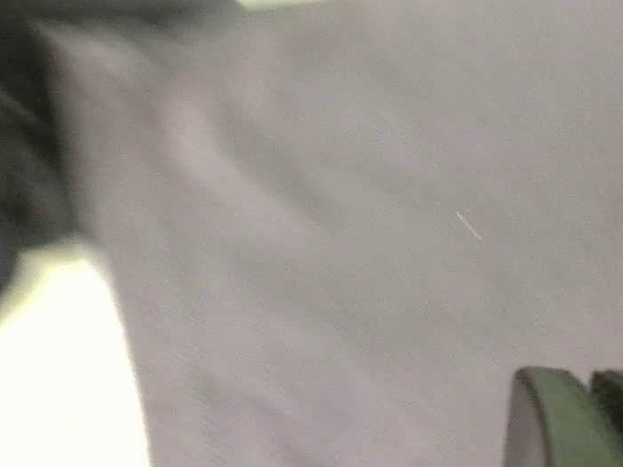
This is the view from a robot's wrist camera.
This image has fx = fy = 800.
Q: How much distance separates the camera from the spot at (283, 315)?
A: The spot at (283, 315) lies at roughly 26.5 cm from the camera.
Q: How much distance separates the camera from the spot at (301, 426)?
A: The spot at (301, 426) lies at roughly 26.7 cm from the camera.
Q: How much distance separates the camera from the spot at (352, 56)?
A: The spot at (352, 56) lies at roughly 26.7 cm from the camera.
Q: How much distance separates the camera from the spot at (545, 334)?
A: The spot at (545, 334) lies at roughly 28.0 cm from the camera.
